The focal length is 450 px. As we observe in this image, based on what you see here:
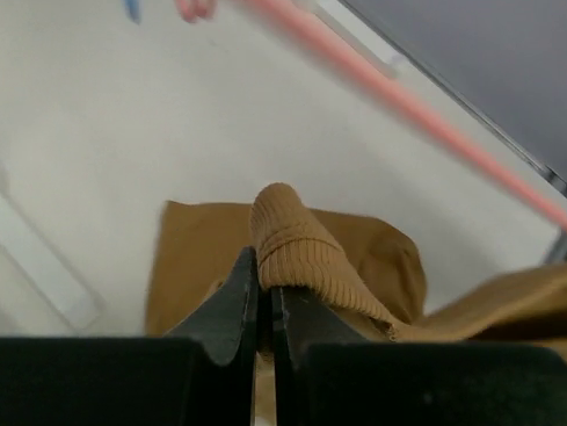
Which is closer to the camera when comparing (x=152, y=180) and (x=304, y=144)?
(x=152, y=180)

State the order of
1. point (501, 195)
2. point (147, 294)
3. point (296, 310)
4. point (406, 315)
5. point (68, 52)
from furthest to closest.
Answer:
point (501, 195), point (68, 52), point (406, 315), point (147, 294), point (296, 310)

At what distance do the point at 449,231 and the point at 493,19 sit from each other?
0.322m

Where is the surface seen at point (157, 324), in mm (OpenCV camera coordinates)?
(-120, 105, 427)

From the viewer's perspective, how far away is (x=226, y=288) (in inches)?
4.25

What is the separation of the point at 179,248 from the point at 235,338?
395 mm

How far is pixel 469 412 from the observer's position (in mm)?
32

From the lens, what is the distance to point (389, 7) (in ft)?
2.432

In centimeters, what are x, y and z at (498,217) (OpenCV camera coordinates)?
(27.8, 0.6, 58.9)

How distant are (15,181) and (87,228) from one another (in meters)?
0.089

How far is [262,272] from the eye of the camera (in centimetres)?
11.7

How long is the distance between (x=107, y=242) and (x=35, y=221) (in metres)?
0.073

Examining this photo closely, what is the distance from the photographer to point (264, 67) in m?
0.598

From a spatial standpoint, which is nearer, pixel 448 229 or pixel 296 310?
pixel 296 310

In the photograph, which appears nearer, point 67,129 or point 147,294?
point 147,294

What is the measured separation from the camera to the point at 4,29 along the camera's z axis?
52.5 centimetres

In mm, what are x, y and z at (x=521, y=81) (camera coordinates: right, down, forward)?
(350, -193, 662)

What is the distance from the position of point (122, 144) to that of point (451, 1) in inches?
20.35

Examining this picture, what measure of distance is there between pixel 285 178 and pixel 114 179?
19.2 centimetres

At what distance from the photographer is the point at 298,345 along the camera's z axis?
7.5 centimetres

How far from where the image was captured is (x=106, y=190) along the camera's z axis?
1.552 ft

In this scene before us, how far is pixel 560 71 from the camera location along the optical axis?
0.617m

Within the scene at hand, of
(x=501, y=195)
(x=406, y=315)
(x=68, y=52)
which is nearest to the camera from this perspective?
(x=406, y=315)
